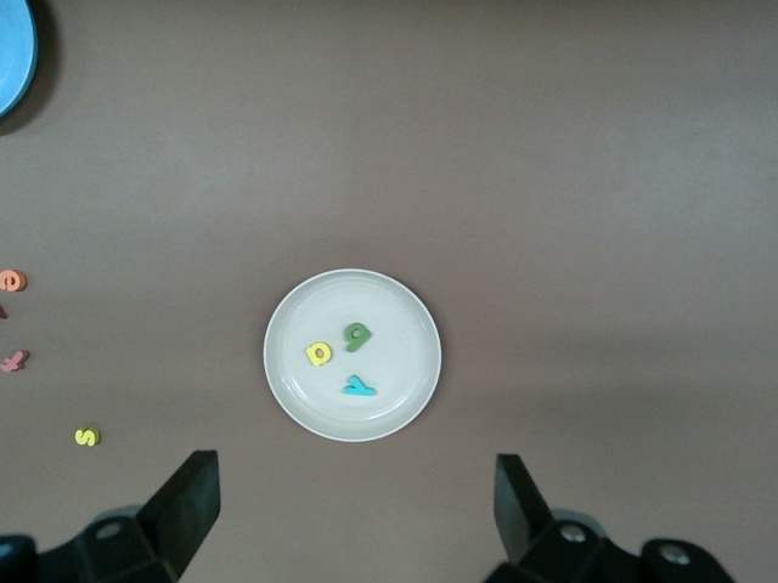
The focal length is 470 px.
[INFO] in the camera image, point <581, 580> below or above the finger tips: below
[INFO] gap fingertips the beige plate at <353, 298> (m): 0.376
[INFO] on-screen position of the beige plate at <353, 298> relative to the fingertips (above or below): above
